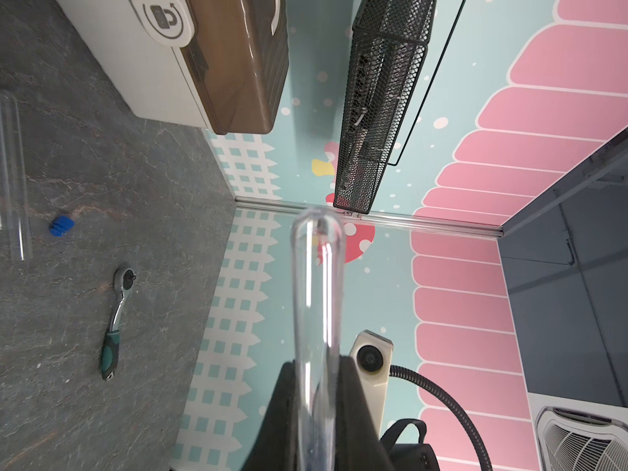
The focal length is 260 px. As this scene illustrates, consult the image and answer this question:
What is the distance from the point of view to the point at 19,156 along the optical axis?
0.822 feet

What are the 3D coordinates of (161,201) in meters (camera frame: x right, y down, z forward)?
(-0.287, -0.061, 0.494)

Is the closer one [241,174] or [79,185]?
[79,185]

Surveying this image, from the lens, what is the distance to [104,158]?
1.169 ft

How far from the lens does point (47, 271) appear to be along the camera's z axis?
0.297 metres

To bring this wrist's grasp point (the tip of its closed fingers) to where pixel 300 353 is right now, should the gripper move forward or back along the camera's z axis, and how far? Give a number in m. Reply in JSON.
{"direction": "back", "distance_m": 0.019}

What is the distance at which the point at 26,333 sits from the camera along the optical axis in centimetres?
28.3

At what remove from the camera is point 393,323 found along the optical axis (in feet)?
2.691

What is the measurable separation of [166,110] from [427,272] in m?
0.834

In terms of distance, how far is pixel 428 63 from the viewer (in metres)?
0.466

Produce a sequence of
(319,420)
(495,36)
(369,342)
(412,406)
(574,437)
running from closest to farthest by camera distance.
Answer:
(319,420) < (369,342) < (495,36) < (412,406) < (574,437)

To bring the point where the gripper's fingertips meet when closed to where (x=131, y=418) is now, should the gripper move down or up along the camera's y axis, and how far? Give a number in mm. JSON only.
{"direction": "down", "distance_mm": 258}

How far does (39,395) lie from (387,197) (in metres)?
0.839

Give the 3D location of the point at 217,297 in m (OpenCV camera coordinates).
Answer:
(-0.306, 0.184, 0.841)

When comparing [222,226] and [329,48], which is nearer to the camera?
[329,48]

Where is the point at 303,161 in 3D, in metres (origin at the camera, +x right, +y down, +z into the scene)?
(-0.028, -0.198, 0.749)

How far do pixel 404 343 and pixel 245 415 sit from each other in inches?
19.23

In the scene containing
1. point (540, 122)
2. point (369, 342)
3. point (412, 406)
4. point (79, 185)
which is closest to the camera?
point (369, 342)

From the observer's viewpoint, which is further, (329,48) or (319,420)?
(329,48)

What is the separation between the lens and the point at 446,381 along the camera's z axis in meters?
0.761

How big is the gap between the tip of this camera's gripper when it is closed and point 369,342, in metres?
0.155

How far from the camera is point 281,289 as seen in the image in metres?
0.856

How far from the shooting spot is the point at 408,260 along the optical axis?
0.902 meters

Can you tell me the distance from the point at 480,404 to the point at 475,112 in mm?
716

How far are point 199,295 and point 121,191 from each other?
0.370 meters

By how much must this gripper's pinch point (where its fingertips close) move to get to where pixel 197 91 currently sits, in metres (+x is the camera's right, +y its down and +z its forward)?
(-0.145, -0.216, 0.227)

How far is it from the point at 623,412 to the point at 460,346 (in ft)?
5.254
